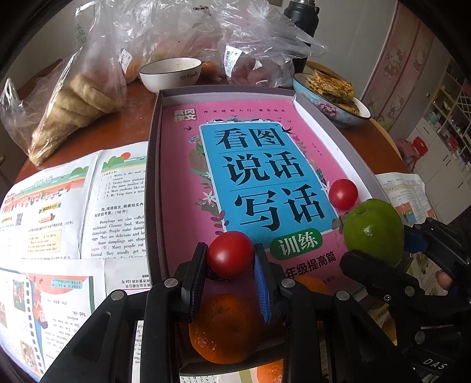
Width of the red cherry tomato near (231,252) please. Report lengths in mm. About 30 mm
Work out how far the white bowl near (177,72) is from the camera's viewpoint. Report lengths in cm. About 21.9 cm
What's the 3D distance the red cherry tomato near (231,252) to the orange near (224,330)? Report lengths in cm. About 4.6 cm
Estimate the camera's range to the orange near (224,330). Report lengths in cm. About 7.2 cm
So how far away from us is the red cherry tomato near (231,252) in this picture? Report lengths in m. About 0.104 m
